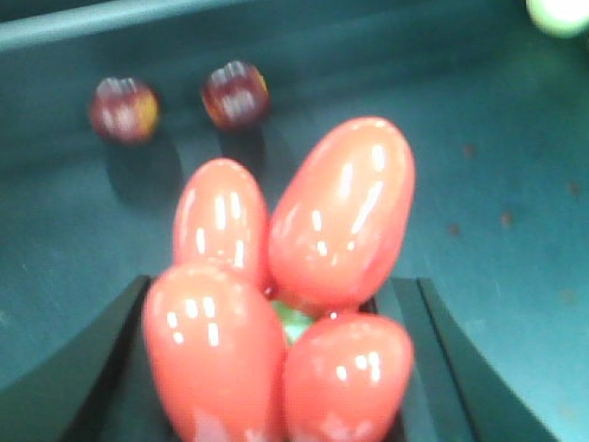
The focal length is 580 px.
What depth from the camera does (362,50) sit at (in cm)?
64.9

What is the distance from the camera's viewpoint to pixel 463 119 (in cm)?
59.3

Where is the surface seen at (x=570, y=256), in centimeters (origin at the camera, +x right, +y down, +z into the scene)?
(23.4, 2.9, 50.8)

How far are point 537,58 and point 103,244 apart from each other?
49.3 centimetres

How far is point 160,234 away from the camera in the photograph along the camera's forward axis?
20.71 inches

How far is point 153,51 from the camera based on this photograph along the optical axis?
616 mm

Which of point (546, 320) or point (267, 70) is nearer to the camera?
point (546, 320)

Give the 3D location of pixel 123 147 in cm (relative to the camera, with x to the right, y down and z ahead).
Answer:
(-17.1, -7.4, 57.9)

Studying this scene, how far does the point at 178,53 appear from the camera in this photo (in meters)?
0.630

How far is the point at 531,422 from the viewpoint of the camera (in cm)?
8.2

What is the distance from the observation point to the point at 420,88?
0.618 metres

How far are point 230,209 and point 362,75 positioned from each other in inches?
21.43

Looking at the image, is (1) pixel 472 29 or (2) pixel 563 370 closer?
(2) pixel 563 370

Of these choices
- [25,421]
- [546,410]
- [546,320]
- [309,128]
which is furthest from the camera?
[309,128]

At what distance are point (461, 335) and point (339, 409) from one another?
0.099 ft

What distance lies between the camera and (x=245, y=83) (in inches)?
21.55

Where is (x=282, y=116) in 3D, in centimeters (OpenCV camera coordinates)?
(-1.2, -10.8, 59.9)

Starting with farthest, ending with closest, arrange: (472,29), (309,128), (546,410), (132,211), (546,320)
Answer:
(472,29) → (309,128) → (132,211) → (546,320) → (546,410)

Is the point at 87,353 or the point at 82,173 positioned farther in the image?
the point at 82,173

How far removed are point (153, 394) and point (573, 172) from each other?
55.0cm

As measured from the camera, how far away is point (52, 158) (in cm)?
57.2

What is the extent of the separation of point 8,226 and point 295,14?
1.199ft

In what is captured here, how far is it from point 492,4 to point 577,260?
344 millimetres
